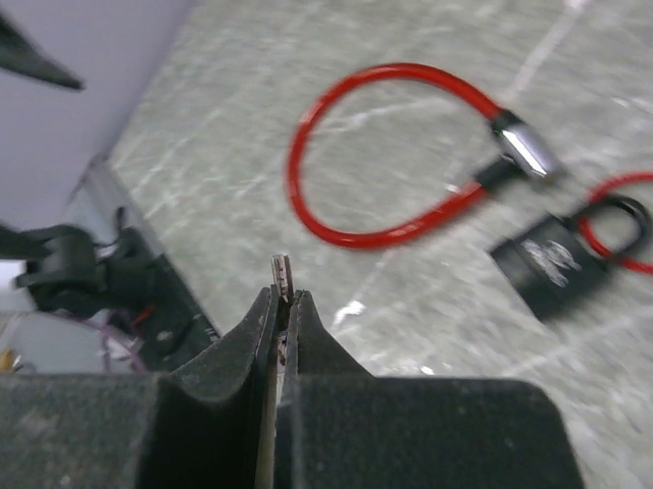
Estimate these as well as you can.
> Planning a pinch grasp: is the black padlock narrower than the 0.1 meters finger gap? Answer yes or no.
yes
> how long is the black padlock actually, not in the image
0.09 meters
